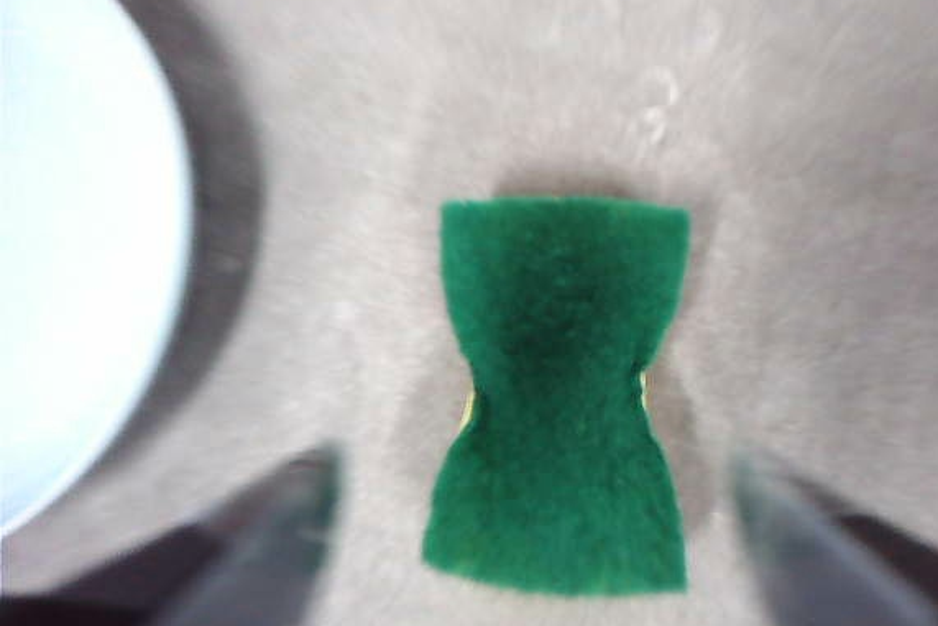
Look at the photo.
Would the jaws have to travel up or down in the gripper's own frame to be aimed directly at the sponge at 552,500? You'd move down.
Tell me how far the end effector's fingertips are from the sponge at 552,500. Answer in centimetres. 5.4 centimetres in a straight line.
